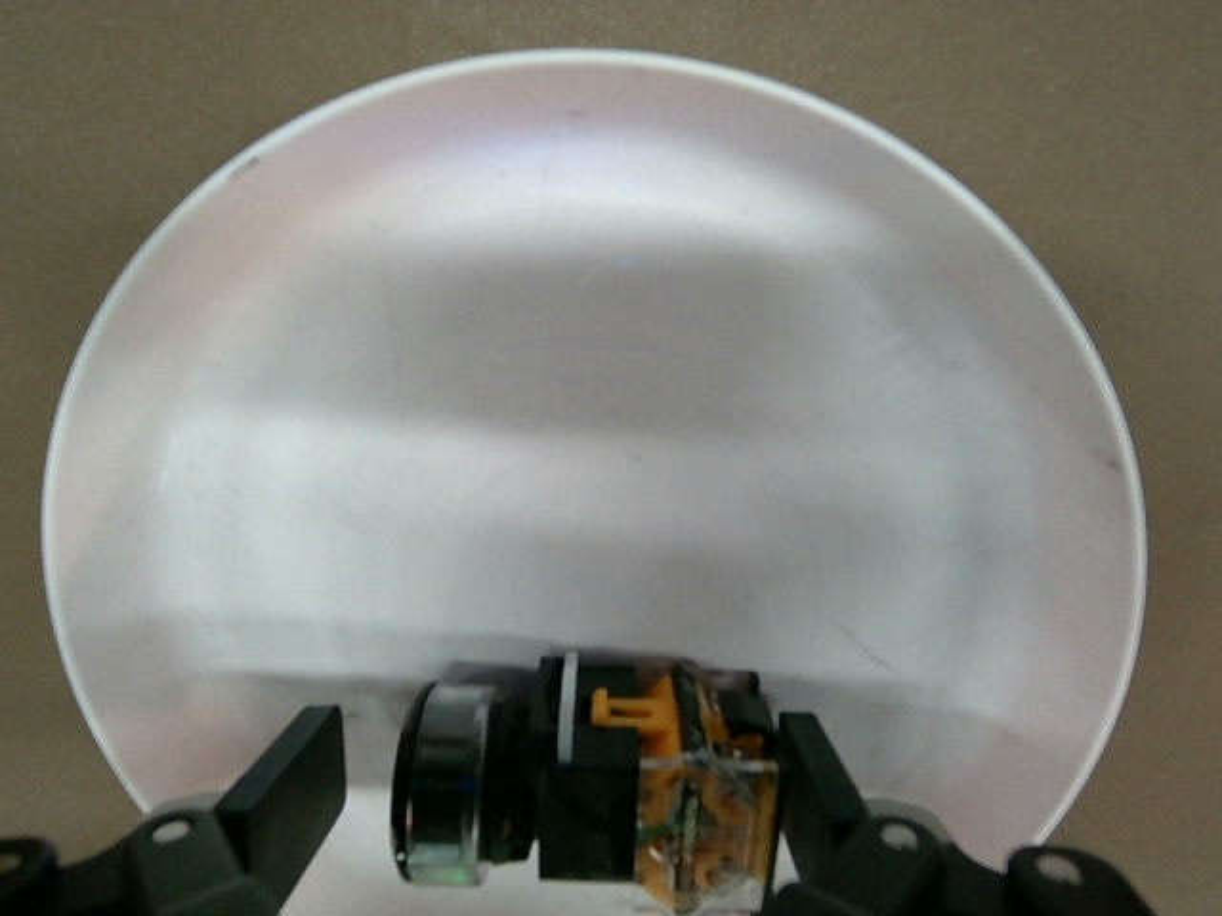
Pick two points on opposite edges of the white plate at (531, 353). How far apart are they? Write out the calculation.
True size ≈ 17.2 cm
Edge pixels: (47, 548), (1117, 411)
Apparent size = sqrt((1117 - 47)^2 + (548 - 411)^2) = 1079 px
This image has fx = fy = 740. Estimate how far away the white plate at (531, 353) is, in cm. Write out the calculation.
Depth = focal length * true size / apparent size = 740 * 17.2 / 1079 = 11.8 cm
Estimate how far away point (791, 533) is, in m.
0.136
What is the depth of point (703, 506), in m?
0.136
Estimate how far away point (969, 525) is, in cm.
13.3
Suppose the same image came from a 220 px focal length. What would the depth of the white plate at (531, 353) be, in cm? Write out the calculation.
Depth = focal length * true size / apparent size = 220 * 17.2 / 1079 = 3.5 cm
